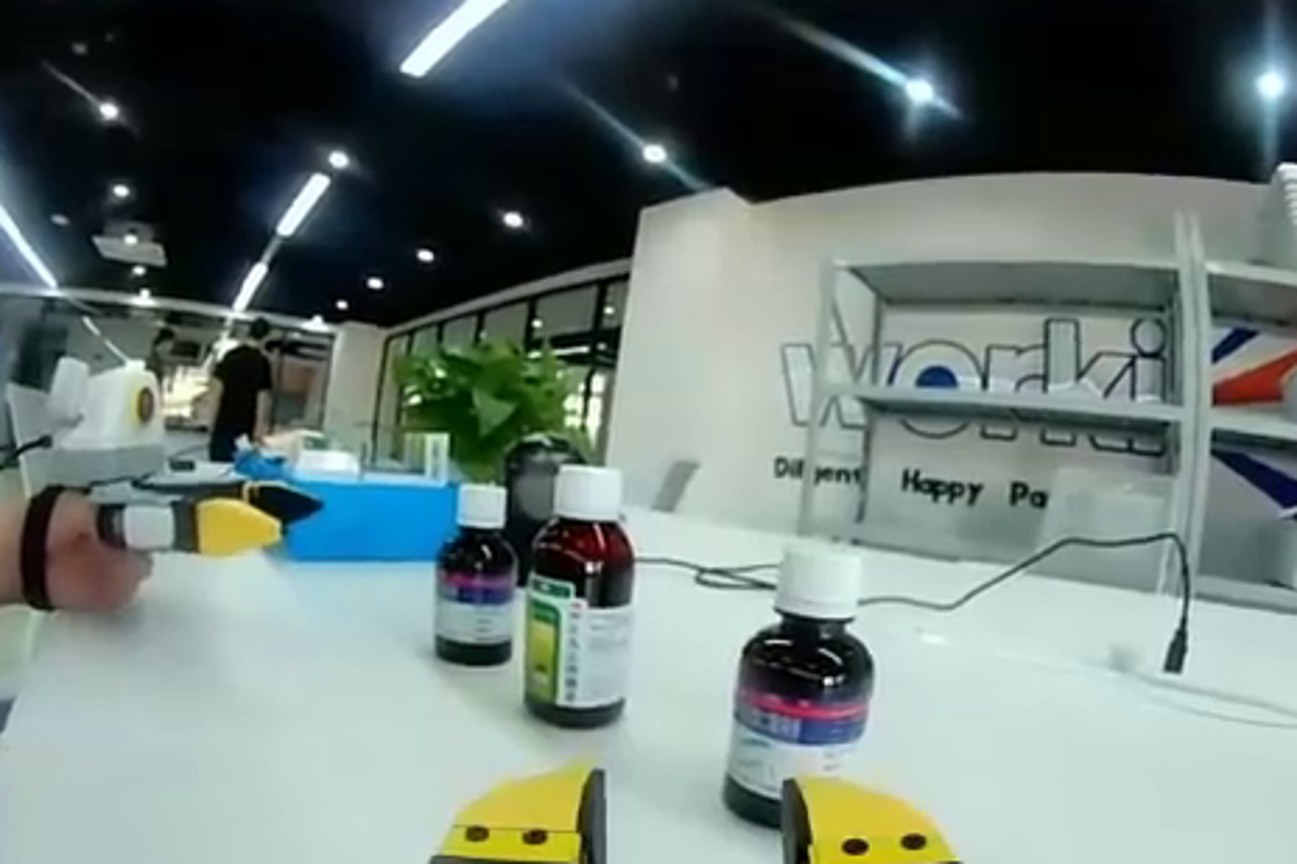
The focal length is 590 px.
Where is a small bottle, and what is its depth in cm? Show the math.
Position in the image: (806, 683)
Edge pixels: (740, 675), (867, 698)
Size in the image = √((867 - 740)² + (698 - 675)²) = 129 px
Real size ≈ 4.3 cm
Depth = focal length · real size / size in the image = 590 · 4.3 / 129 = 19.7 cm
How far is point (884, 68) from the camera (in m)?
2.032
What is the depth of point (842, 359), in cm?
271.4
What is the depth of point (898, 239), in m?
2.722
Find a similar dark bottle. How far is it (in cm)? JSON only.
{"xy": [476, 571], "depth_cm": 30.6}
